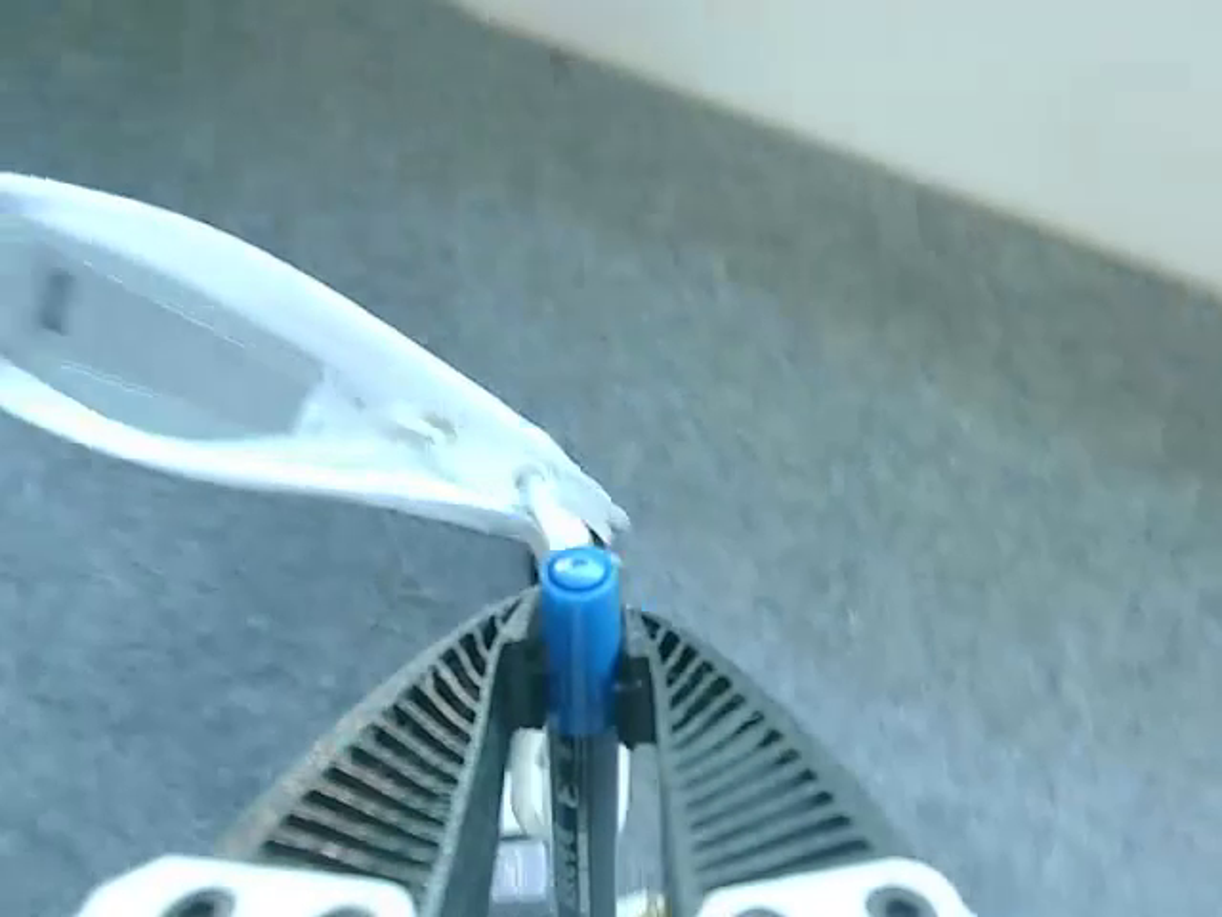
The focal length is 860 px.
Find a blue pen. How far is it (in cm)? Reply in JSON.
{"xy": [577, 633], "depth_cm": 11.7}
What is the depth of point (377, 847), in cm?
8.2
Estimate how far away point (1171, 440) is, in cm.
39.1
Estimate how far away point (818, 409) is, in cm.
38.9
